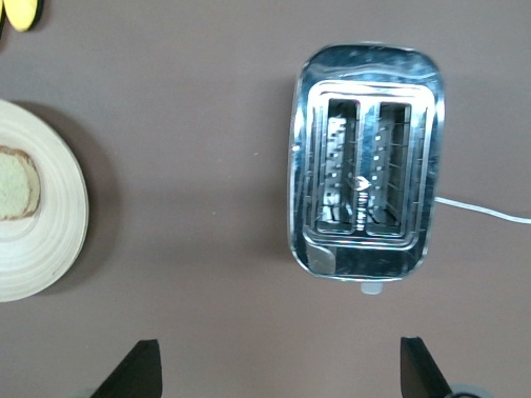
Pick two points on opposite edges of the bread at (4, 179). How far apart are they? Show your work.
Real size ≈ 10.9 cm
Edges: (4, 146), (4, 219)
Size in the image = 219 - 146 = 73 px
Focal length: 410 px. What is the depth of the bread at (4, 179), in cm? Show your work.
Distance = focal length × real size / size in the image = 410 × 10.9 / 73 = 61.2 cm
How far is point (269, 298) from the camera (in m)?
0.632
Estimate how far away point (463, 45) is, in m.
0.564
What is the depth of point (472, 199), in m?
0.599
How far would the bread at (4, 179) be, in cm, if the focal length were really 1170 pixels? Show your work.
Distance = focal length × real size / size in the image = 1170 × 10.9 / 73 = 174.7 cm
